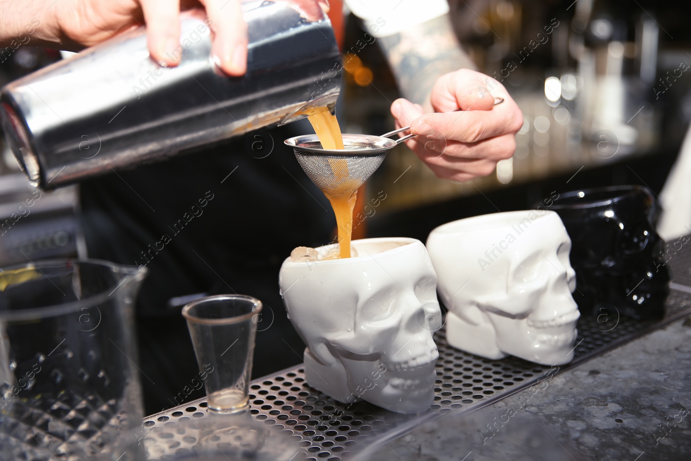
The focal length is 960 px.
What depth would a depth sensor at the camera report for pixel 162,96?
Answer: From the viewpoint of this photo, pixel 162,96 is 57.9 centimetres away.
What is the depth value of the second white skull mug at 507,284?
Answer: Along the camera's viewing axis, the second white skull mug at 507,284 is 68.3 centimetres out.
Depth-wise, the white skull mug at 368,322 or pixel 160,174: which comes first?
Answer: Checking the white skull mug at 368,322 against pixel 160,174, the one with less depth is the white skull mug at 368,322.
Is the clear shot glass at 224,347 nearer than 40 centimetres to the camera or not? (yes/no)
Answer: No.
how far away is the second white skull mug at 507,284 from the clear shot glass at 224,347
Answer: Measured point to point, the clear shot glass at 224,347 and the second white skull mug at 507,284 are 20.9 centimetres apart.
Which sits closer to the camera, pixel 497,122 or the fine mesh strainer at 345,160, in this frame?
Answer: Looking at pixel 497,122 and the fine mesh strainer at 345,160, the camera sits closer to the fine mesh strainer at 345,160.
I want to know how far pixel 239,4 is from the camera.
Answer: The z-distance from the camera to pixel 239,4 is 58.9 centimetres.
